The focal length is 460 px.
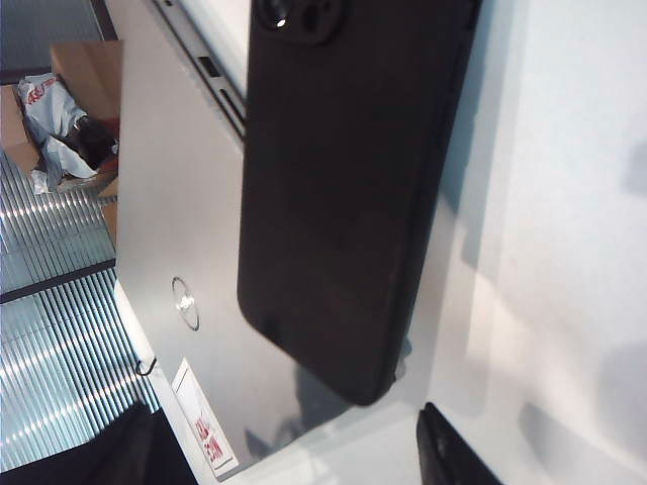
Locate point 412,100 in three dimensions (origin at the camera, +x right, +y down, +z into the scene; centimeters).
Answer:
(2.3, -3.9, 12.7)

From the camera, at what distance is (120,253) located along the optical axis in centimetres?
42.5

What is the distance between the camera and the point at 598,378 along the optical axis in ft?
0.404

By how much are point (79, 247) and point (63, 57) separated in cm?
98.6

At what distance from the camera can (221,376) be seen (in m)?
0.310

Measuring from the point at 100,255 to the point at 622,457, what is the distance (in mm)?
2362

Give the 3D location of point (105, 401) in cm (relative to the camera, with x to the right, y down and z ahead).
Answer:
(-105.3, 75.7, 217.5)

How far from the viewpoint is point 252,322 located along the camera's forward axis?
0.680 ft

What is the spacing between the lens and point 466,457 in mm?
81

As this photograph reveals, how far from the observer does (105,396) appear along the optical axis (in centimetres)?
217.2

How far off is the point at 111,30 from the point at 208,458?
2.464m

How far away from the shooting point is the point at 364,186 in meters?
0.142

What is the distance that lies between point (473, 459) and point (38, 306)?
236.7 cm

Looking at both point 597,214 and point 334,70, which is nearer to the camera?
point 597,214

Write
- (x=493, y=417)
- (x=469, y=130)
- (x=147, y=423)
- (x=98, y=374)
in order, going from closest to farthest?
(x=147, y=423) → (x=469, y=130) → (x=493, y=417) → (x=98, y=374)

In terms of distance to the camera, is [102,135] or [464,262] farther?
[102,135]

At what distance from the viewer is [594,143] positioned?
107 mm
